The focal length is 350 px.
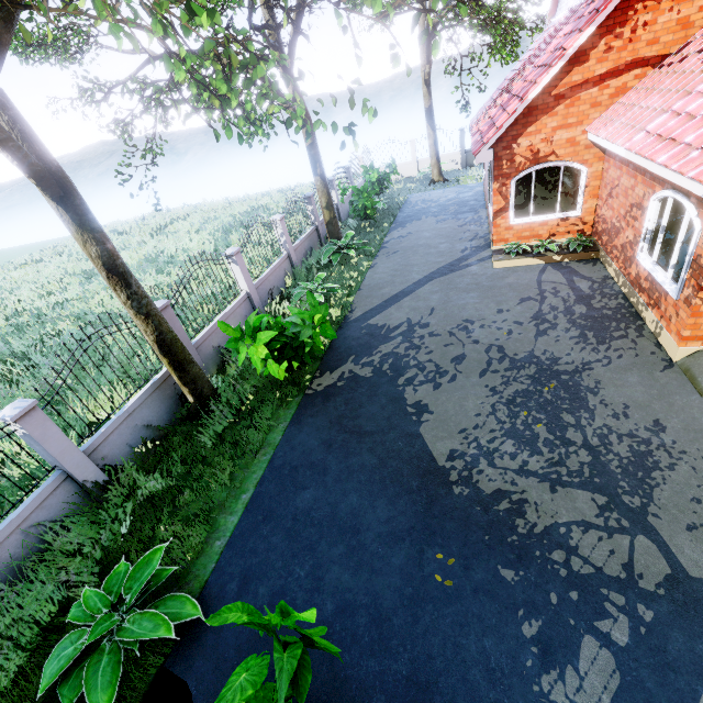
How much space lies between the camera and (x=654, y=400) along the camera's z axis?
19.9 ft

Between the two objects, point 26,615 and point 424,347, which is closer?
point 26,615

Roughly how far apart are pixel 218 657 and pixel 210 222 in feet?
93.7

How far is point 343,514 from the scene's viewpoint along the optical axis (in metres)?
5.61

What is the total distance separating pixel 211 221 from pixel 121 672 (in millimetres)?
28784

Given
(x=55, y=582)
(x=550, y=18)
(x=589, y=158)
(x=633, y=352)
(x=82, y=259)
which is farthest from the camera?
(x=82, y=259)

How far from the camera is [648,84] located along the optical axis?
832 cm

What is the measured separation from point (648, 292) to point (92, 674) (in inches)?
442

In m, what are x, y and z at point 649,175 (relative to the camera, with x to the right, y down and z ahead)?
(6.27, -3.70, 7.39)

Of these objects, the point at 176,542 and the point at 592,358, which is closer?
the point at 176,542

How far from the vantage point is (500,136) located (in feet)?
33.3

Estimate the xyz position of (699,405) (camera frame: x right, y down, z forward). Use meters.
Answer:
(5.74, 0.90, 5.80)

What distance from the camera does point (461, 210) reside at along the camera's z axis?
1727 centimetres

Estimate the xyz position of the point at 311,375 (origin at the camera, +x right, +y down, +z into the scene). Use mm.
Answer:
(-1020, 601, 8945)

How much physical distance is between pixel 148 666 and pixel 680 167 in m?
10.2

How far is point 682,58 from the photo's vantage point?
25.3ft

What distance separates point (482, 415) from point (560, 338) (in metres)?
2.99

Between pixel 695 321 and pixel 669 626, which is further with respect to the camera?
pixel 695 321

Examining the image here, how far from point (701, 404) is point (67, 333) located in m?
18.8

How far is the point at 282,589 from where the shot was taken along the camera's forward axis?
4.90m

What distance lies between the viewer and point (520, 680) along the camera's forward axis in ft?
12.0

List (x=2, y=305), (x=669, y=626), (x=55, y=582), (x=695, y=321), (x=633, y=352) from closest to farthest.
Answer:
1. (x=669, y=626)
2. (x=55, y=582)
3. (x=695, y=321)
4. (x=633, y=352)
5. (x=2, y=305)

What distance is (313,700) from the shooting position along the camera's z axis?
12.8ft
